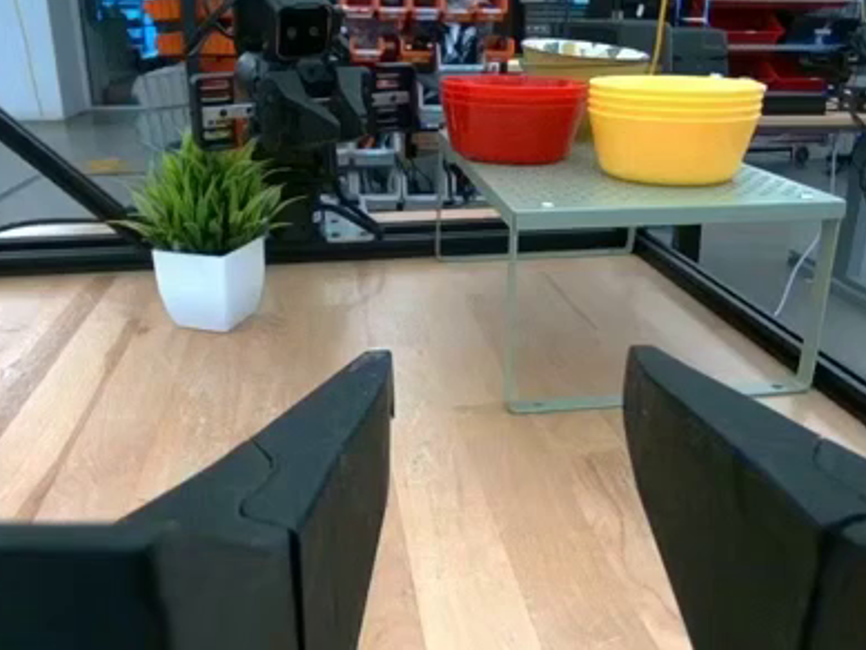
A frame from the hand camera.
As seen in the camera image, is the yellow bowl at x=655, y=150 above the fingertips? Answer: yes
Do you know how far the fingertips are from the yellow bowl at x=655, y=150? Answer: about 40.2 centimetres
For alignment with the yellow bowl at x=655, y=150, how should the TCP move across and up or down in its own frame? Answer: right: 13.5 centimetres; down: 5.1 centimetres
